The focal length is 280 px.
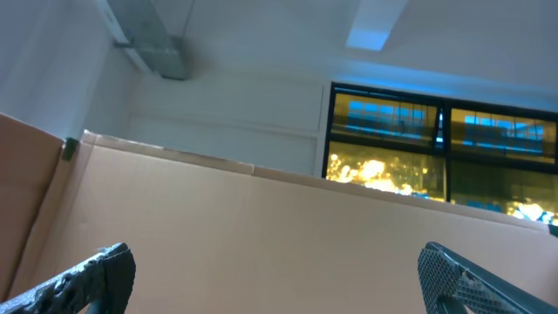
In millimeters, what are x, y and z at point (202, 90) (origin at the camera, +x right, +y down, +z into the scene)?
(-730, -638, 2679)

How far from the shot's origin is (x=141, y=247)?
0.772 metres

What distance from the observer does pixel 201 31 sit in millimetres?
2493

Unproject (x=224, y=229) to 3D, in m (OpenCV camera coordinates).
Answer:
(-0.157, 0.205, 0.802)

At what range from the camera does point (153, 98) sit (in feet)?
8.632

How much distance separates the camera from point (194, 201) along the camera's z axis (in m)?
0.814

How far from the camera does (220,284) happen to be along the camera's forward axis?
767 millimetres

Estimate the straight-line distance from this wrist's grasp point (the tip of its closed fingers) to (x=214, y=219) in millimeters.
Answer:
748

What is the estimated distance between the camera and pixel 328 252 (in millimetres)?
810

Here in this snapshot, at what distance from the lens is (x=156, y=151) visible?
33.05 inches

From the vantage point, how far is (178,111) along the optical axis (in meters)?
2.616

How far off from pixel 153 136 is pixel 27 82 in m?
0.946

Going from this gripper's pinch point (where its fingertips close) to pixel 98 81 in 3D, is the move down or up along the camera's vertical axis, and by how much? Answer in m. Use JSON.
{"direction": "up", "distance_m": 0.639}

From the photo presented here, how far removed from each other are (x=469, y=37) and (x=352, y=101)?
113.6 cm

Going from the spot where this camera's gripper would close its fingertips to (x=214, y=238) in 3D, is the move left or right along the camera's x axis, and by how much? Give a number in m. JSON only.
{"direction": "left", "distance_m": 0.181}

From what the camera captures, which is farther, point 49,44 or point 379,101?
point 379,101

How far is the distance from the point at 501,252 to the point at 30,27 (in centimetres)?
304.6

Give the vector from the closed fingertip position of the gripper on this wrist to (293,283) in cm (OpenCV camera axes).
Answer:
(3.9, 31.4, 68.8)

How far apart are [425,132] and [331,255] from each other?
2.361 metres

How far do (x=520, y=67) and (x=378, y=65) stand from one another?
124.8 centimetres

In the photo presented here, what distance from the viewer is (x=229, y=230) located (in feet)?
2.632

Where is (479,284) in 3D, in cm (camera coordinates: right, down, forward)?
(4.8, 3.1, 6.7)

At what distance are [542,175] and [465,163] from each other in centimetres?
73.6

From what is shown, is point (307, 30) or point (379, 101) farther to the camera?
point (379, 101)

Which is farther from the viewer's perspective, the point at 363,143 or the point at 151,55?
the point at 363,143
